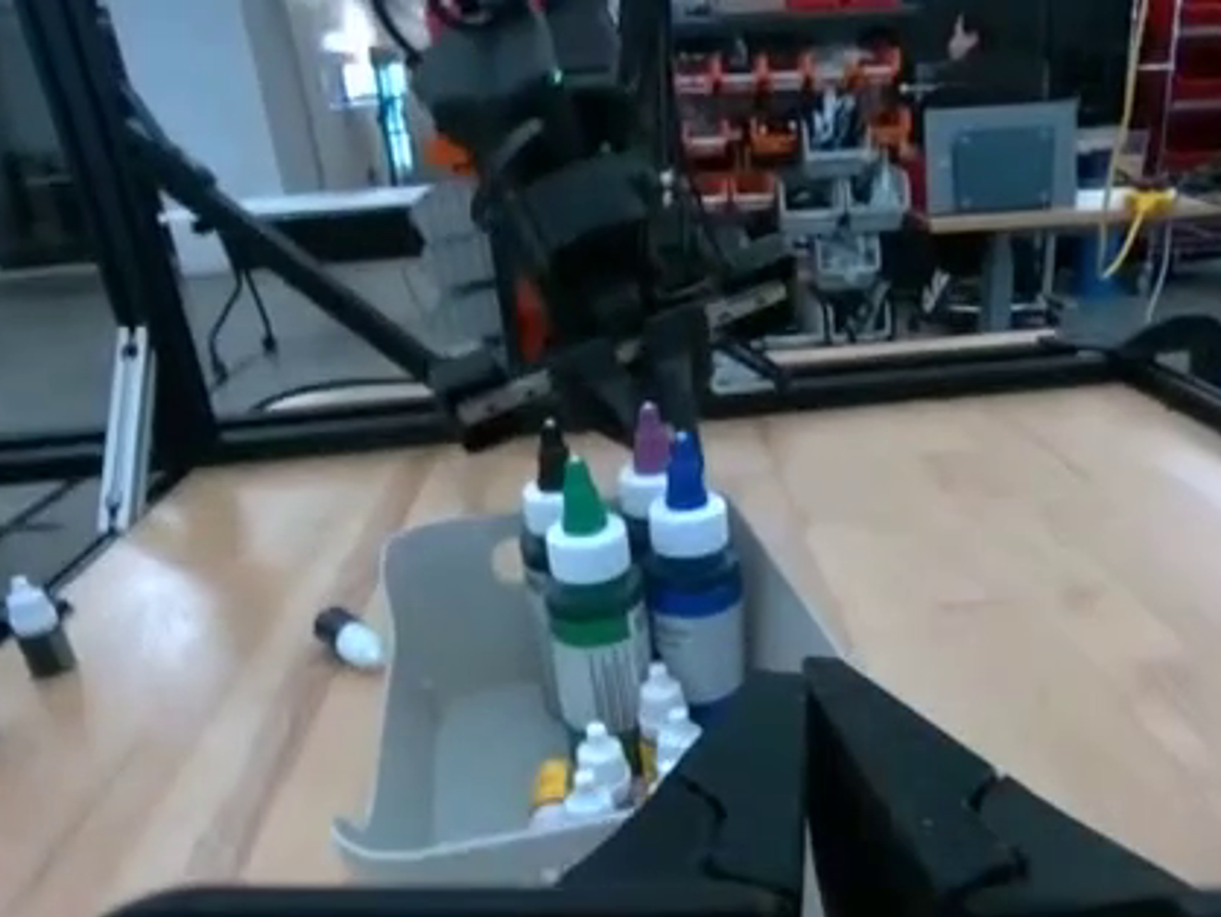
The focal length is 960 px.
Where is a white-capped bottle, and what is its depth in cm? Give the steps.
Location: (39, 629)
Endpoints: (17, 576), (55, 674)
Size in the image = sqrt((55 - 17)^2 + (674 - 576)^2) = 105 px
Real size: about 4.8 cm
Distance = focal length * real size / size in the image = 960 * 4.8 / 105 = 43.9 cm
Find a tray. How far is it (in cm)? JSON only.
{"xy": [474, 731], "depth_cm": 38.1}
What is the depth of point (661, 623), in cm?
33.3
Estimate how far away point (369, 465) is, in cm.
68.4
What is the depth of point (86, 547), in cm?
58.0
